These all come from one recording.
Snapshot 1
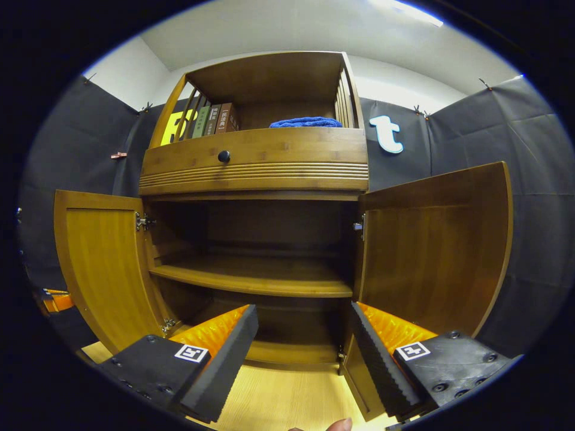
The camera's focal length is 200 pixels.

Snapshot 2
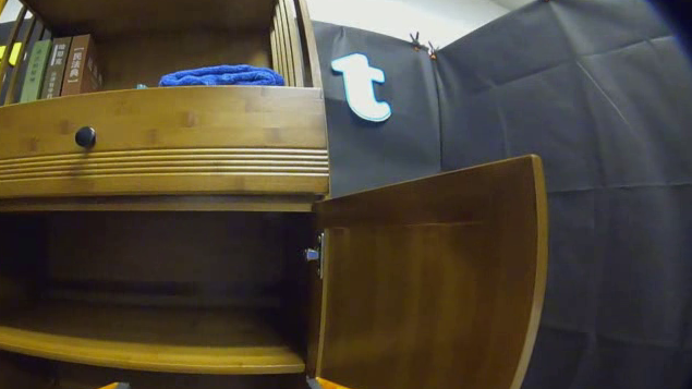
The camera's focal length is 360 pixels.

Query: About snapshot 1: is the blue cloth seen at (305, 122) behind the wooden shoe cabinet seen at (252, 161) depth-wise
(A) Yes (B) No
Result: A
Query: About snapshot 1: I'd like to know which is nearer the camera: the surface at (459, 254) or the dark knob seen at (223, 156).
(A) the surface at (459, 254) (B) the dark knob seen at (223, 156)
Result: A
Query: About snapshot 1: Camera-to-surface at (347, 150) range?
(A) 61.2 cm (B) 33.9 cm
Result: B
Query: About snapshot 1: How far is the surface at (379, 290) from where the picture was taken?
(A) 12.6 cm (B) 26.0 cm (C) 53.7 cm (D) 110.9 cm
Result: B
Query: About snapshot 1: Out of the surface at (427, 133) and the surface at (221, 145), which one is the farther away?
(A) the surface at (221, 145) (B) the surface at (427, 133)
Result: B
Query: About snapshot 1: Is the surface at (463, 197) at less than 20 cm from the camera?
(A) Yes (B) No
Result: A
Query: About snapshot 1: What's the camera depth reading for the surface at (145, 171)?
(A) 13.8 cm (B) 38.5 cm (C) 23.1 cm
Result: B
